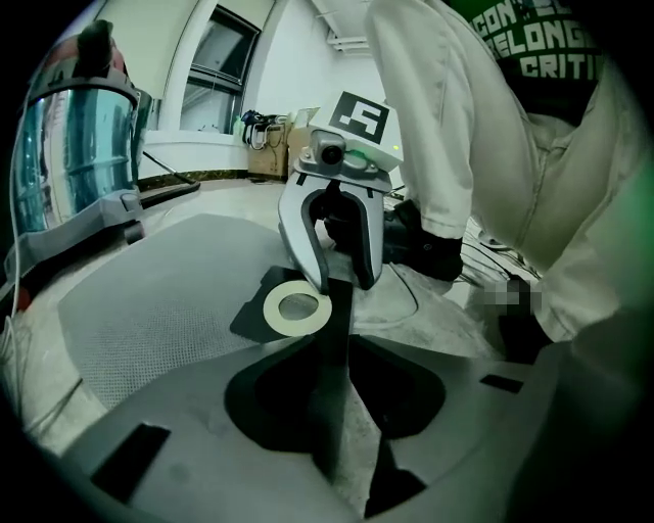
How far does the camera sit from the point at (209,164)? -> ~1.035 m.
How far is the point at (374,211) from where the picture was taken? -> ~0.143 m.
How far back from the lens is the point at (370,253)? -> ~0.133 m.
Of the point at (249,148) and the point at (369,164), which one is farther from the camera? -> The point at (249,148).
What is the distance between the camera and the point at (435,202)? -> ~0.179 m.
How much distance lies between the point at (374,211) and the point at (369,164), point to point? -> ~0.050 m.
